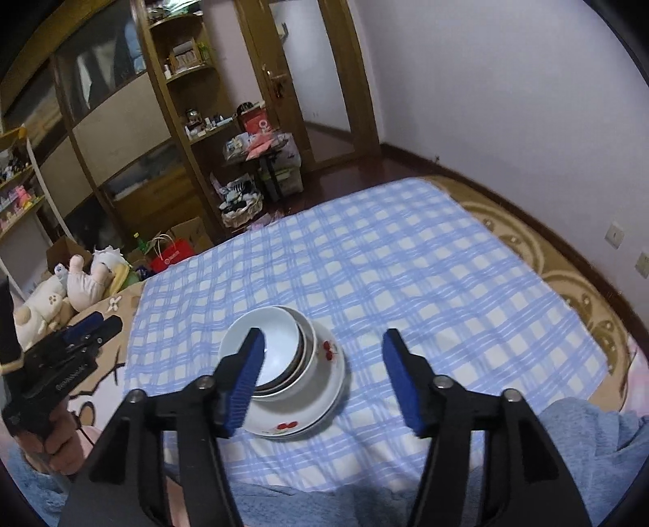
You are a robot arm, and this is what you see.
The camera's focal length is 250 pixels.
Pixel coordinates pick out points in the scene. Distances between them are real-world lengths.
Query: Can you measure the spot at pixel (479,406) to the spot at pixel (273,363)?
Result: Somewhere around 246 mm.
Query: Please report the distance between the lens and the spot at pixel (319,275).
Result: About 471 mm.
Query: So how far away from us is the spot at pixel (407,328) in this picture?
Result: The camera is 340 mm from the spot at pixel (407,328).
